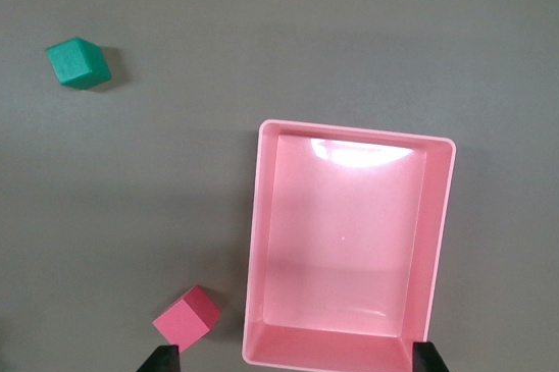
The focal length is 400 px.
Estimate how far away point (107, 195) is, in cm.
59.7
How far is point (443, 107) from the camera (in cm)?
56.7
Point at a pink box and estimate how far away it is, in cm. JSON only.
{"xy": [351, 200], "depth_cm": 58.6}
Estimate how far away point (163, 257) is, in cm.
61.0
